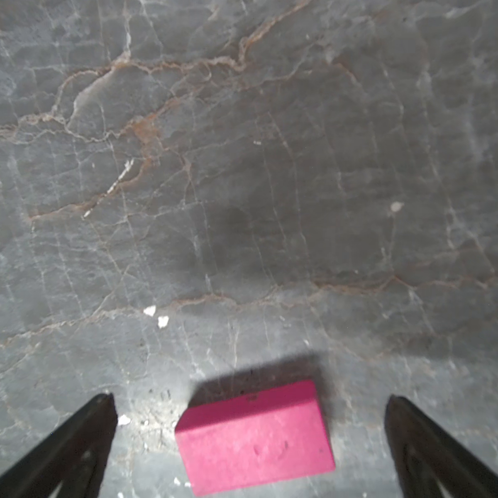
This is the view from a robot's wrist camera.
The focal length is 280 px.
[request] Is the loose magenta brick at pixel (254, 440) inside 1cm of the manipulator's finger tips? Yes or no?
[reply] no
